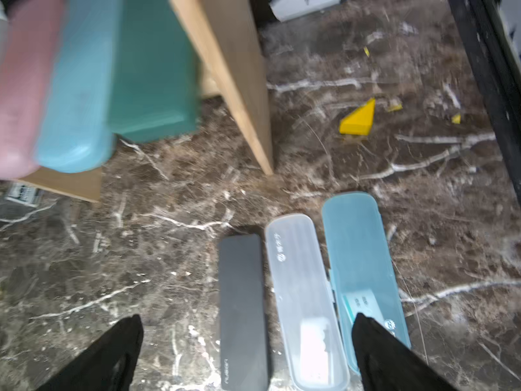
Quick one: lateral offset from the jaws to the teal case at pixel (363, 280)?
(A) 16 cm to the left (B) 16 cm to the right
(B)
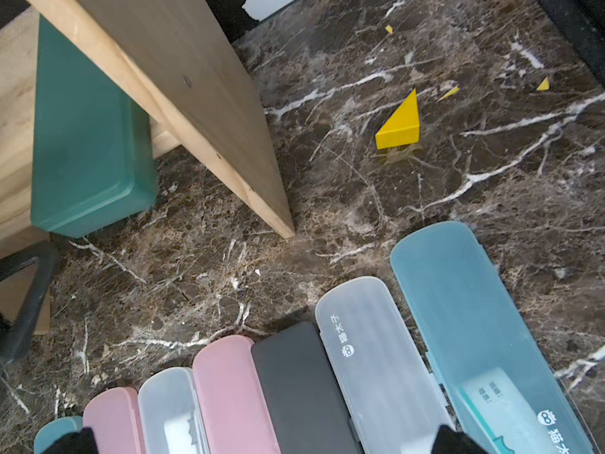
Quick one: lateral offset from the jaws to the light blue case at pixel (515, 414)?
(A) 19 cm to the right (B) 19 cm to the left
(A)
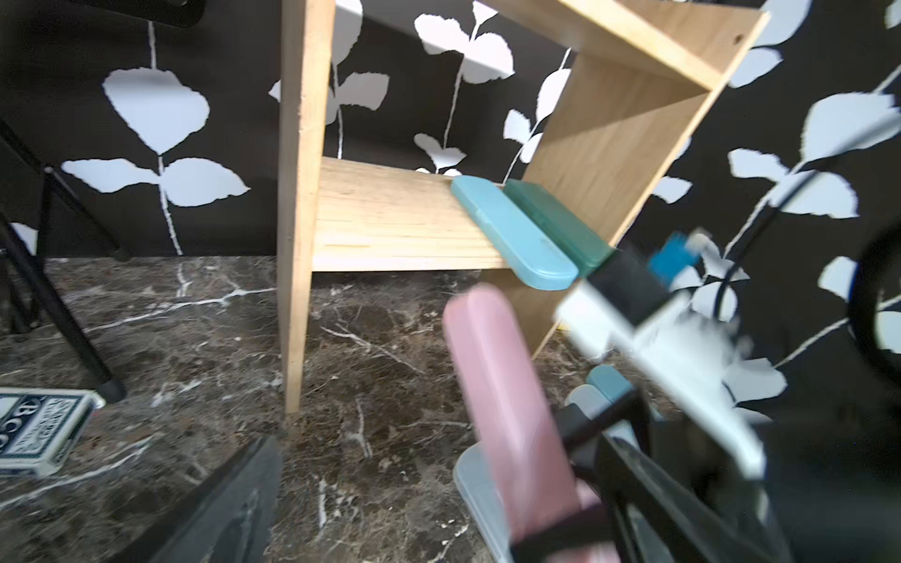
Quick one: lateral offset from the jaws to the teal case at pixel (539, 262)?
(A) 10 cm to the right (B) 10 cm to the left
(A)
